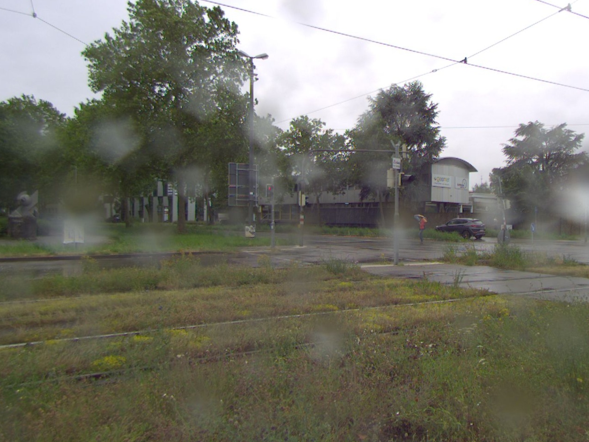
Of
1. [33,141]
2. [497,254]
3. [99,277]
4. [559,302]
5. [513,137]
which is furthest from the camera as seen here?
[513,137]

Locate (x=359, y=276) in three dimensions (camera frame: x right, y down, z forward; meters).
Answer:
(1.51, 1.22, 10.32)

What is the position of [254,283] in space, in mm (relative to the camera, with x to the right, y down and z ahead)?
(-785, 1223, 9407)

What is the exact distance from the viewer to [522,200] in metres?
47.7

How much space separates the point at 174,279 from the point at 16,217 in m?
27.5

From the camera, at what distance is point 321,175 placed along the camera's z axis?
58.9 m

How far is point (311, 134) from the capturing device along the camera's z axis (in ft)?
194

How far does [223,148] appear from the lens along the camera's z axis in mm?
37843

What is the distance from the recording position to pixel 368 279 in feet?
32.7

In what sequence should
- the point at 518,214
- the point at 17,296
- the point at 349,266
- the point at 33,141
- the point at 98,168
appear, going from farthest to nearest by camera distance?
the point at 33,141
the point at 518,214
the point at 98,168
the point at 349,266
the point at 17,296

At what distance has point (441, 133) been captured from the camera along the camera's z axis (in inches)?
2229

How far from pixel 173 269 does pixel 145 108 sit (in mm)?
29832

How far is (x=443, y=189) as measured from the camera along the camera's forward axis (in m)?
58.7

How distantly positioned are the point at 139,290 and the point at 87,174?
34457mm

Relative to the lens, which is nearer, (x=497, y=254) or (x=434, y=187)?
(x=497, y=254)

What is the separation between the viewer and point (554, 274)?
11016 millimetres

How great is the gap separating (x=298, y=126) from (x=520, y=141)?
4013 centimetres

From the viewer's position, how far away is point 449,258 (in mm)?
14643

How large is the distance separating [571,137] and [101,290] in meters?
7.91

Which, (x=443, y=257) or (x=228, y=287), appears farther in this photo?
(x=443, y=257)

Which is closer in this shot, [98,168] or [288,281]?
[288,281]

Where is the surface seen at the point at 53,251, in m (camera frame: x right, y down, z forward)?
(-7.77, 0.95, 15.75)

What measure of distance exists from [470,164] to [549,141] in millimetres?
18921
